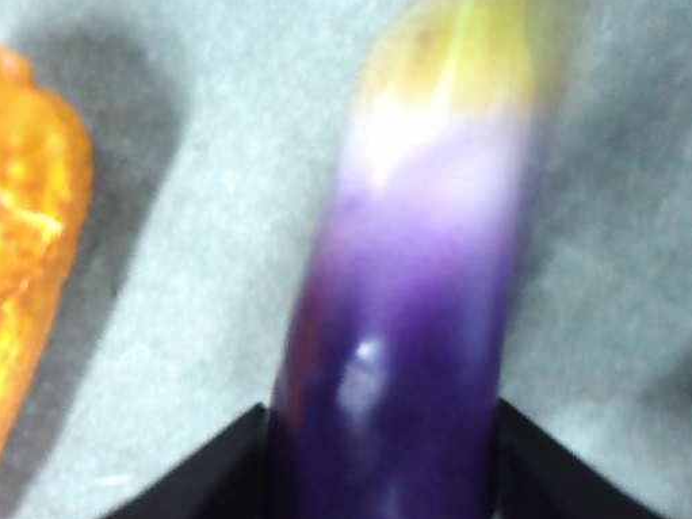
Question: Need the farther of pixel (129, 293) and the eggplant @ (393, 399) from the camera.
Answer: pixel (129, 293)

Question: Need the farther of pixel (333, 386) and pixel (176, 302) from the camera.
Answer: pixel (176, 302)

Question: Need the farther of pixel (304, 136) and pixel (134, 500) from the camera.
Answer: pixel (304, 136)

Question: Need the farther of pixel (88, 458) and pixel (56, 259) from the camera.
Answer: pixel (88, 458)

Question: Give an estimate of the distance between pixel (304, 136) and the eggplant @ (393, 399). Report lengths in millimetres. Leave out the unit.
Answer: 60

